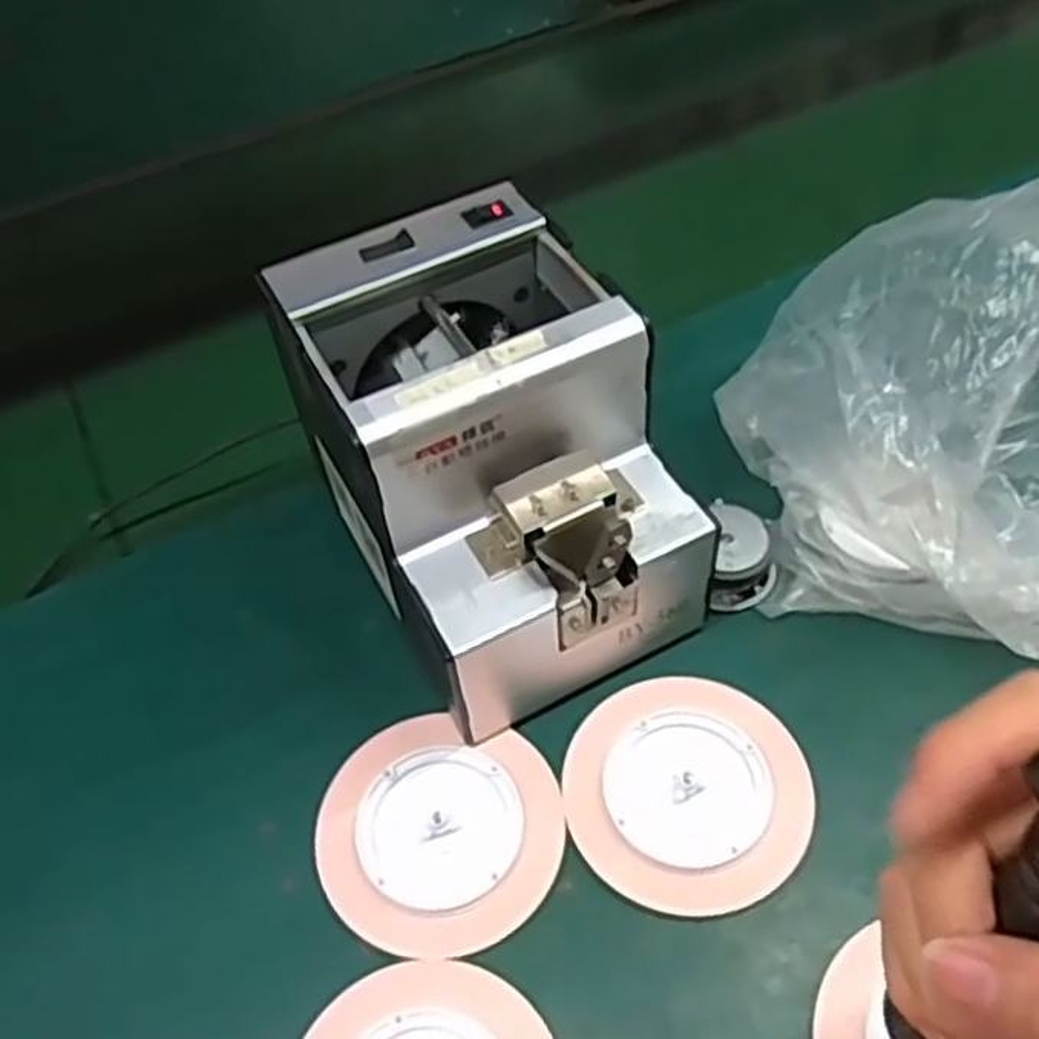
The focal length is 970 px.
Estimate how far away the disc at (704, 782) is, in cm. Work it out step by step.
Edge pixels: (562, 797), (814, 797)
True span ≈ 10.7 cm
Apparent span = 814 - 562 = 252 px
Depth = focal length × true span / apparent span = 970 × 10.7 / 252 = 41.2 cm
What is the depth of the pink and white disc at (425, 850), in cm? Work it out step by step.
Edge pixels: (313, 836), (566, 836)
True span ≈ 10.5 cm
Apparent span = 566 - 313 = 253 px
Depth = focal length × true span / apparent span = 970 × 10.5 / 253 = 40.3 cm
